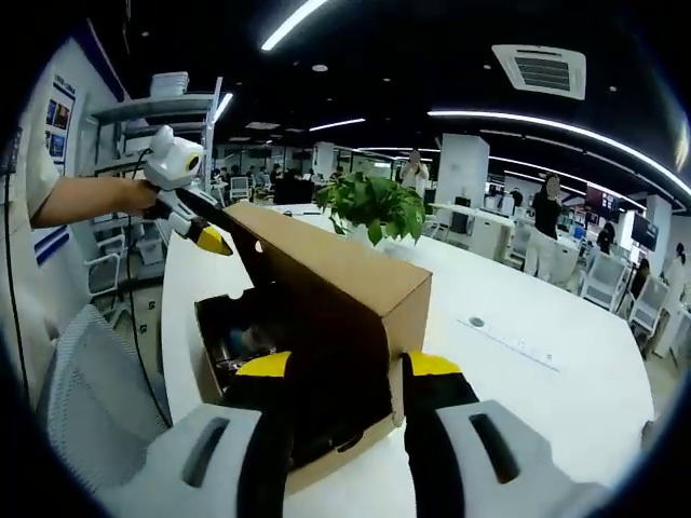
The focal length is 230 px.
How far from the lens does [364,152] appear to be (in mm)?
5604

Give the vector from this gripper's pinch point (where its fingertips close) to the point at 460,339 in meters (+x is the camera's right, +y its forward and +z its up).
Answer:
(0.222, 0.277, -0.118)

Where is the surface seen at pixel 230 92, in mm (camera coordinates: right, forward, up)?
(-2127, 2958, 2982)

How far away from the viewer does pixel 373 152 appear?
18.684 ft

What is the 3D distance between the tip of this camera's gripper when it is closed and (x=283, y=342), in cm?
22.1

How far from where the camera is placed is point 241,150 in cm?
541.1

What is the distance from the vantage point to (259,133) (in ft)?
17.70

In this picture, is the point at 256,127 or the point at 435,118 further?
the point at 256,127

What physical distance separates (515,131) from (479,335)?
529.6 cm

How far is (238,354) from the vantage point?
280 mm

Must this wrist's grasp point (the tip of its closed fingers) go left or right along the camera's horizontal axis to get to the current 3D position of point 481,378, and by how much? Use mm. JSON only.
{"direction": "right", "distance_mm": 219}

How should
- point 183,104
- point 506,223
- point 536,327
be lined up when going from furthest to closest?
point 506,223
point 183,104
point 536,327

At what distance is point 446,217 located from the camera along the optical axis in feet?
14.45

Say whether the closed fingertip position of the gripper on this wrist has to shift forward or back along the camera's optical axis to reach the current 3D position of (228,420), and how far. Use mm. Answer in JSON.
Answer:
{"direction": "back", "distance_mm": 78}

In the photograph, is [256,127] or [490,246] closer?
[490,246]

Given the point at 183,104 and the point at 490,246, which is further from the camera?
the point at 490,246

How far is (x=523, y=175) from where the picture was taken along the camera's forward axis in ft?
14.92

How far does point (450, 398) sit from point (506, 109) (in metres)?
4.40

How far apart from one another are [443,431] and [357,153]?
6.20m

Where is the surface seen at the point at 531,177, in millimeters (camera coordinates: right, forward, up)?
(5007, 4385, 2107)

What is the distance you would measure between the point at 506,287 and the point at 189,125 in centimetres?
379.6

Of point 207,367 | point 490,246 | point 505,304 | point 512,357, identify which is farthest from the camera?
point 490,246

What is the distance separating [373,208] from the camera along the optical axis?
674 millimetres

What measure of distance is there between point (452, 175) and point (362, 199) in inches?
213.88

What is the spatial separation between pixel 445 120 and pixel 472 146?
1057mm

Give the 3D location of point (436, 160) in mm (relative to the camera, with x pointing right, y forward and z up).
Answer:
(2412, 5412, 2555)

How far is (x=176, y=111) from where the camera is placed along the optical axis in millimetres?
1534
